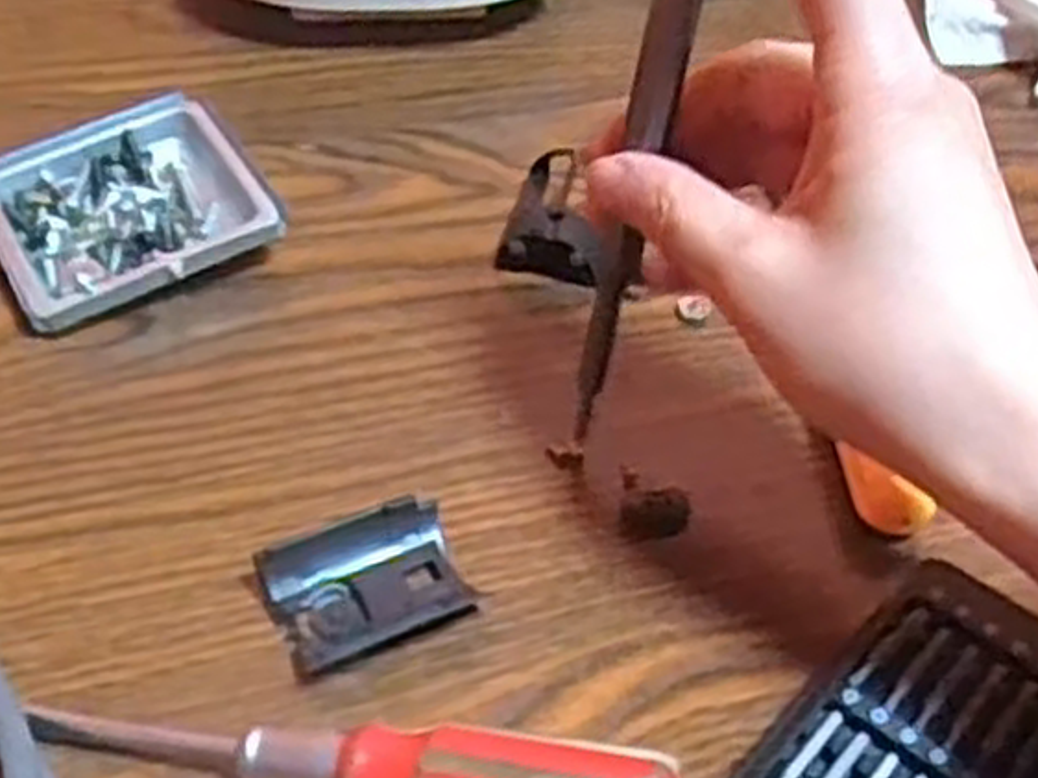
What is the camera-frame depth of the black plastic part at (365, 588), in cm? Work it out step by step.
Opposite edges: (271, 618), (447, 543)
Physical span parallel to the image plane ~ 4.2 cm
Apparent span = sqrt((447 - 271)**2 + (618 - 543)**2) = 191 px
Focal length ~ 1400 px
Distance from the camera = focal length * physical span / apparent span = 1400 * 4.2 / 191 = 30.8 cm
